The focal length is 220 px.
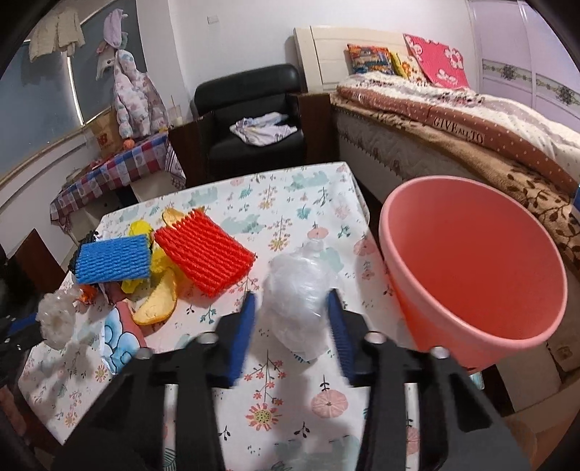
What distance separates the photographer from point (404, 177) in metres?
0.68

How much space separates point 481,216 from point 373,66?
1.71 metres

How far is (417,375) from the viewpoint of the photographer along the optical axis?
6.3 centimetres

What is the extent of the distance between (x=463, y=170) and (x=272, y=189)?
45.9cm

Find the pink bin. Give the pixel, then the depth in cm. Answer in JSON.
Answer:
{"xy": [471, 275], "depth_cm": 24.0}

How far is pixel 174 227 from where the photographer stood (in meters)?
0.21

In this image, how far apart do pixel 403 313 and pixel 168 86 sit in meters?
1.97

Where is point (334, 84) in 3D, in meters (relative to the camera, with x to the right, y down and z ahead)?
(0.344, -1.216, 1.430)

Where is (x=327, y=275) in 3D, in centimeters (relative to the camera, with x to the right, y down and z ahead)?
(2.2, 2.2, 13.1)

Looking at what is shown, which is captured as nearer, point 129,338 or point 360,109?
point 129,338

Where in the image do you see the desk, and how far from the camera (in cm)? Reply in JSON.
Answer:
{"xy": [290, 188], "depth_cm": 32.3}

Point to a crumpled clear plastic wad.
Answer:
(295, 290)

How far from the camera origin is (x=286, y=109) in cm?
138.0

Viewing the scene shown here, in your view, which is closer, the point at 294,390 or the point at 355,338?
the point at 355,338

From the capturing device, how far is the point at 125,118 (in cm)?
104.0

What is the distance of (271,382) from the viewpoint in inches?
5.10

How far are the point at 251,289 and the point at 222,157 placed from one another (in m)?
1.09

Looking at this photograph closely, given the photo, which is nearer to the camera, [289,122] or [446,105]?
[446,105]

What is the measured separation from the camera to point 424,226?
0.808 feet

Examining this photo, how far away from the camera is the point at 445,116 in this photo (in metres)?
0.44
